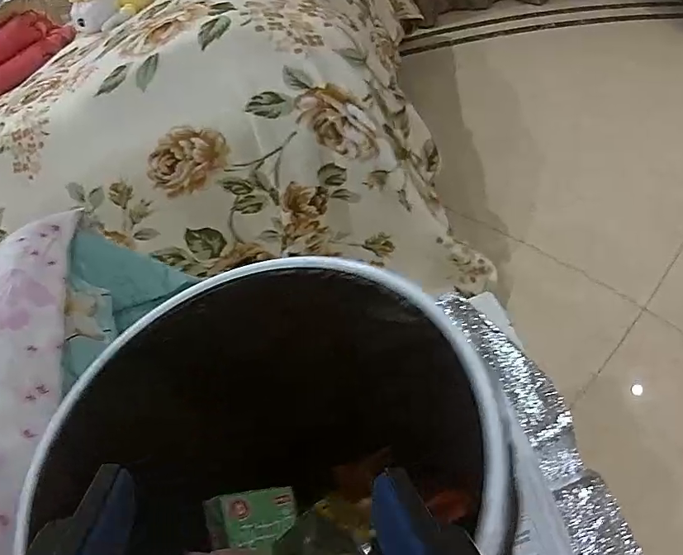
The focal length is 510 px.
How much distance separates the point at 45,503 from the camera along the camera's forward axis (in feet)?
0.604

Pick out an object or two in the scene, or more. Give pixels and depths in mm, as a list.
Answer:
- silver foil mat (560, 463): 373 mm
- yellow wrapper (324, 542): 233 mm
- floral bed (221, 108): 738 mm
- green packet (250, 517): 264 mm

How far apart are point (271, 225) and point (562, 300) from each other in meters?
0.485

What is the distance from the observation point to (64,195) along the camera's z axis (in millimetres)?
860

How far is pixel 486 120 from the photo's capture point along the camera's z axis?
3.653 feet

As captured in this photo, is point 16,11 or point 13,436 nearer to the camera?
point 13,436

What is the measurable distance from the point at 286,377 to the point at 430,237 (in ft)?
1.822

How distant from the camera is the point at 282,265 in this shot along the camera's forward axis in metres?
0.225

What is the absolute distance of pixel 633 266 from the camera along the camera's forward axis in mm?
715

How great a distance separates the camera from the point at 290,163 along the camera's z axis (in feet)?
2.508

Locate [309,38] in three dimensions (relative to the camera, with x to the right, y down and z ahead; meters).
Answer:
(-0.035, -0.364, 0.714)

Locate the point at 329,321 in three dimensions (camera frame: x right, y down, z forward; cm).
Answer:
(-0.5, 2.0, 23.1)

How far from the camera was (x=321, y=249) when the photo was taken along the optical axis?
85.2 centimetres

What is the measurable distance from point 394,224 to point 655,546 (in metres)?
0.582

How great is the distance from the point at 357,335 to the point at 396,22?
129.4 centimetres

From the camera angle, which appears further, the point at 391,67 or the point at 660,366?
the point at 391,67

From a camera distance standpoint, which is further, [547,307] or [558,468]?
[547,307]

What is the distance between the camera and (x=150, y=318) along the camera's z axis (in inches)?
9.16
